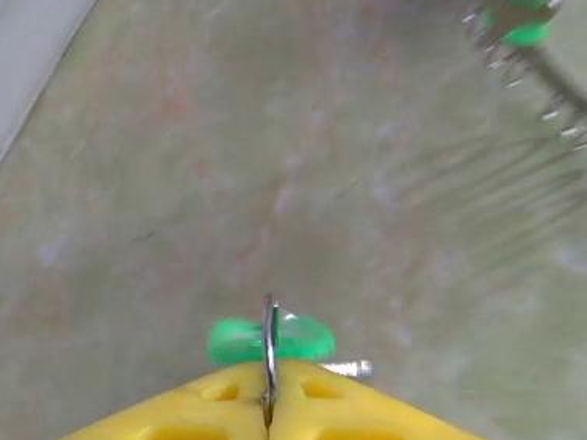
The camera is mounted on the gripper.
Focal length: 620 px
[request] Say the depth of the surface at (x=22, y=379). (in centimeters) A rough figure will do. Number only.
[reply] 35
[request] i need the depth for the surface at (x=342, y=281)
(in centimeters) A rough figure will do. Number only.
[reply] 31
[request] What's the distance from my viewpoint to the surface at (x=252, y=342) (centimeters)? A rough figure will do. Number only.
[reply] 10
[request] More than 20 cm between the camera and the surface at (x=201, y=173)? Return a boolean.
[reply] true
